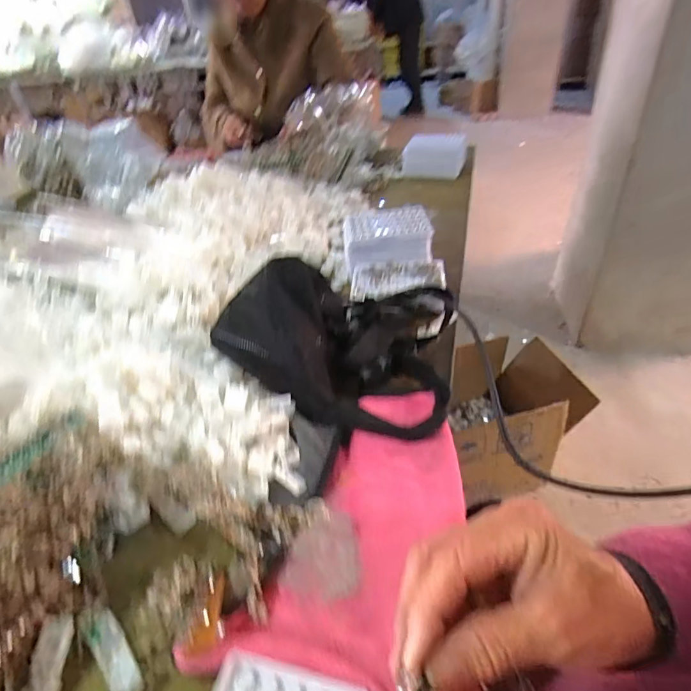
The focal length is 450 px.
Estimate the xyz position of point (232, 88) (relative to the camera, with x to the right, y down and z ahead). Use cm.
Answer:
(-31.8, -72.2, 126.0)

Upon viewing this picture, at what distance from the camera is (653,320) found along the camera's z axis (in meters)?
1.525

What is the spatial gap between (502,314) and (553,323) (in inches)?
8.31

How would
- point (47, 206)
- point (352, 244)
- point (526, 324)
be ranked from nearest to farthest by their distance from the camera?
point (352, 244)
point (47, 206)
point (526, 324)

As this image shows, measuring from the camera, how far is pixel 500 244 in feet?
8.172

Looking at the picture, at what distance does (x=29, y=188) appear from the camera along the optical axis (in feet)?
3.521

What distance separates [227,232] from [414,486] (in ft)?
1.651

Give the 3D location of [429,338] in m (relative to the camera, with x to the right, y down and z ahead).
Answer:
(0.103, -0.008, 0.552)

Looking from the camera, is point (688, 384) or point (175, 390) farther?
point (688, 384)

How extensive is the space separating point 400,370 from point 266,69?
1.213m

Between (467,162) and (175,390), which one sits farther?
(467,162)

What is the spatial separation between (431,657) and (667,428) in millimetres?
1468

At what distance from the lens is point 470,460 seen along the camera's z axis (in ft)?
3.309

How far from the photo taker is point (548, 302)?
203.5 centimetres

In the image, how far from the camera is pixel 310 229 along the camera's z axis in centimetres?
78.4

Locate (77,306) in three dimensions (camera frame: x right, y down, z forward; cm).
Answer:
(-39.1, -5.7, 65.4)

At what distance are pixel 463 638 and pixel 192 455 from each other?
0.283m

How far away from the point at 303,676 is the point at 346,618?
0.048m

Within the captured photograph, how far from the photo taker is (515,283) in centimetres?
206.6

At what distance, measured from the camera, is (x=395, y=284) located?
2.110 ft

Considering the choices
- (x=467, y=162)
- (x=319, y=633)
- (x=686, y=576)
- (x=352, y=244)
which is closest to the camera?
(x=686, y=576)

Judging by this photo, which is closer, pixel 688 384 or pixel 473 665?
pixel 473 665

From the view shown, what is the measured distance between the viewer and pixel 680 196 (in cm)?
132.3
